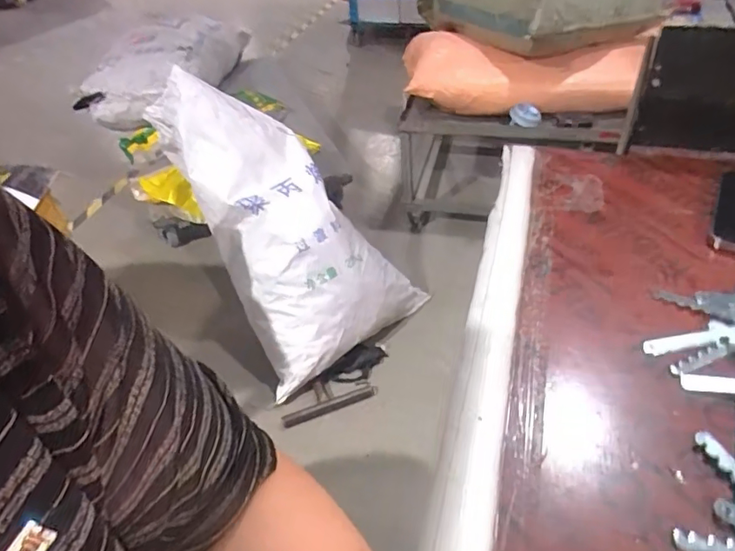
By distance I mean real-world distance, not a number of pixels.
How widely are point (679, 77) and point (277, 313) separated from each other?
0.93m

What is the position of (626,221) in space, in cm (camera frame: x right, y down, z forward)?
(27.8, -5.8, 56.5)

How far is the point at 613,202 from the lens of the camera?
0.60 metres

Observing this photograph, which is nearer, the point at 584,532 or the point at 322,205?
the point at 584,532

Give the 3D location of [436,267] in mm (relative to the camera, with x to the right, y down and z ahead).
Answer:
(206, -25, 1603)

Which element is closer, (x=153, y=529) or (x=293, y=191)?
(x=153, y=529)

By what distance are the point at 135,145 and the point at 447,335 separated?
49.21 inches

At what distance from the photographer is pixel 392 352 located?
4.648ft

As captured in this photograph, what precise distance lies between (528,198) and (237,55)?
6.765ft

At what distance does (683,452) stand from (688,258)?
22.6cm

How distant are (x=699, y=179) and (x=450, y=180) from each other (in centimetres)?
130.5

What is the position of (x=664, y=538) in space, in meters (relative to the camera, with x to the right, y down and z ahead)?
(0.190, 0.168, 0.342)

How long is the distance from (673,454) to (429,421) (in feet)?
2.77

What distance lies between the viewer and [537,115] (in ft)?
4.79

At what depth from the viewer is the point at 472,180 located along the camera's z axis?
205.4 cm

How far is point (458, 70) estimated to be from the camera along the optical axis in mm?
1575

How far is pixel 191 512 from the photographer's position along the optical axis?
274 millimetres

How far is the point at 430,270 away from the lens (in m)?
1.60

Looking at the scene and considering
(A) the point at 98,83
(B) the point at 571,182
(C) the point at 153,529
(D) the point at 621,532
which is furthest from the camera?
(A) the point at 98,83

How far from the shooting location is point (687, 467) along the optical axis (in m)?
0.37

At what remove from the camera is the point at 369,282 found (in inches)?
51.98

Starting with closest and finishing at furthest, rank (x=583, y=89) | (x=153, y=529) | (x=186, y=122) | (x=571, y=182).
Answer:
(x=153, y=529)
(x=571, y=182)
(x=186, y=122)
(x=583, y=89)

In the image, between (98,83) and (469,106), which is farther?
(98,83)
